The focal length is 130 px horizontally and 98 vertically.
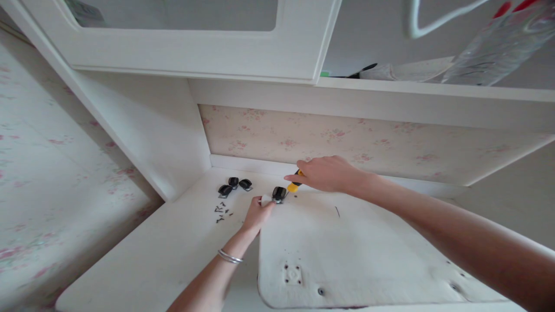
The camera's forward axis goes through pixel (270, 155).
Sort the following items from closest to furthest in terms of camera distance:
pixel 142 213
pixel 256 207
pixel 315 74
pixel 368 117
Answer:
pixel 315 74 < pixel 256 207 < pixel 368 117 < pixel 142 213

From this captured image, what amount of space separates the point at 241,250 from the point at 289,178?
0.241 metres

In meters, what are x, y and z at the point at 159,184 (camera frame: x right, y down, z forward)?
(-0.368, 0.127, 0.446)

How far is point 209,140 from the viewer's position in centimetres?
66.8

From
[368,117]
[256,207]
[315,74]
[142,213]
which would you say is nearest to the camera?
[315,74]

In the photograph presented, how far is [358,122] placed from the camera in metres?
0.490

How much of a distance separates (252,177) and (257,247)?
0.371 meters

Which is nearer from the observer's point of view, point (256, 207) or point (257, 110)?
point (256, 207)

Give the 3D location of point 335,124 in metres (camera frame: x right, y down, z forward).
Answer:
(0.246, -0.155, 0.507)

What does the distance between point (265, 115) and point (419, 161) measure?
707 millimetres

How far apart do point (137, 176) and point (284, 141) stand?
0.569 metres

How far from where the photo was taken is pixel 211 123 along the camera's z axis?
0.590m

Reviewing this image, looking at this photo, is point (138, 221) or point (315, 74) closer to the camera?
point (315, 74)

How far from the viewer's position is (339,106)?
0.462 m

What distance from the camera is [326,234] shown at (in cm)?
34.3

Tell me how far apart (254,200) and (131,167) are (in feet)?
1.408

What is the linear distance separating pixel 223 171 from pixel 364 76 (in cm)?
66.4

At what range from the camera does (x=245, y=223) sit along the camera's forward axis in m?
0.340

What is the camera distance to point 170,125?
41.5cm

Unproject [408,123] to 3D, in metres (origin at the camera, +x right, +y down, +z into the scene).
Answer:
(0.488, -0.150, 0.472)

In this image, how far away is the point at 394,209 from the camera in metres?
0.166

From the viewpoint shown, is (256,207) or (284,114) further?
(284,114)

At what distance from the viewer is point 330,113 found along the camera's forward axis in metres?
0.479
